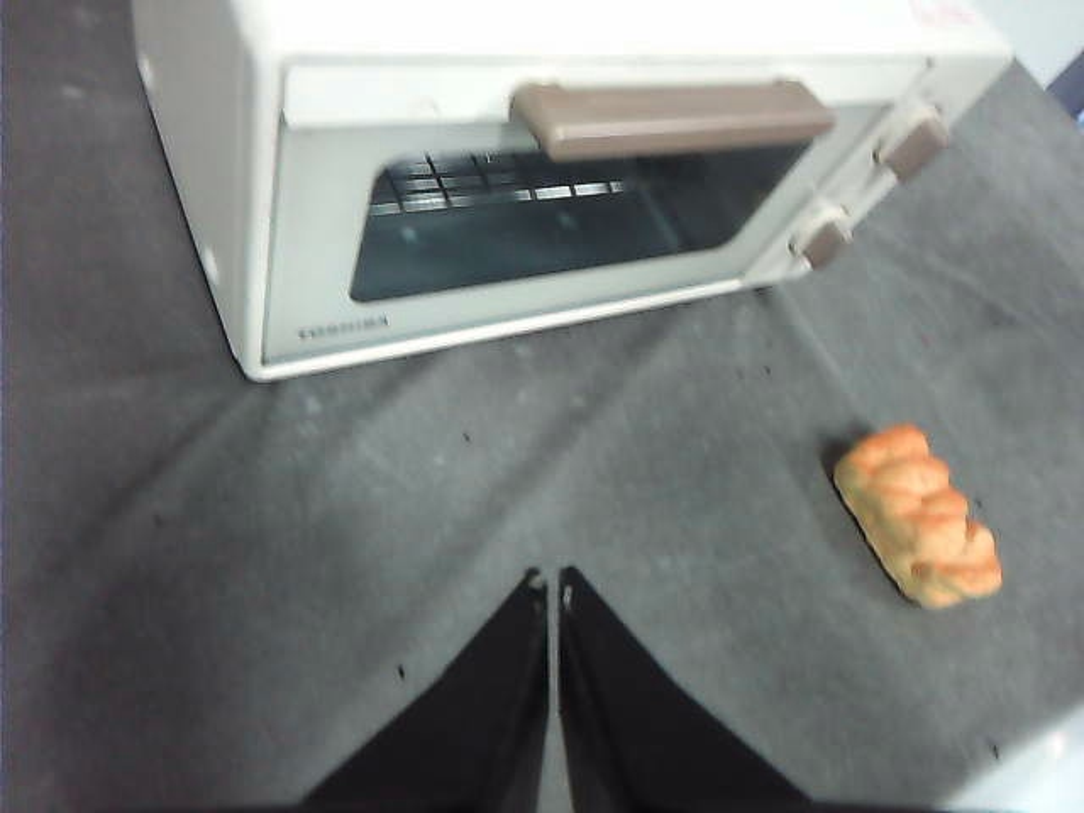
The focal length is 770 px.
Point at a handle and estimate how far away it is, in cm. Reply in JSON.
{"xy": [673, 119], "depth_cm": 26.7}
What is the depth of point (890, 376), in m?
0.544
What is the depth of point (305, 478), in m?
0.359
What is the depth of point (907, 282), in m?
0.609
